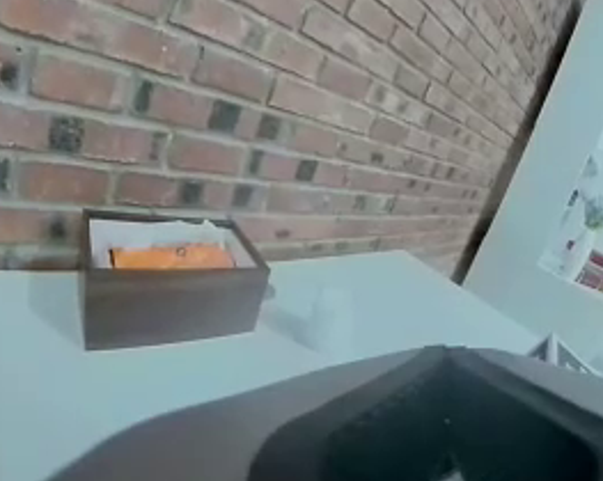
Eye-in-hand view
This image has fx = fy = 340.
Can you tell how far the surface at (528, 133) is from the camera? around 122.0 cm
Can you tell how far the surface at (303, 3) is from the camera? around 45.0 cm
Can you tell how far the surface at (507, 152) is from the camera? around 116.4 cm
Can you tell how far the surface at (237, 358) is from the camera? around 43.2 cm
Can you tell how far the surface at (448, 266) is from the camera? around 131.2 cm
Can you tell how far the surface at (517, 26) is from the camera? around 76.5 cm
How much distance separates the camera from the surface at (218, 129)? around 50.2 cm
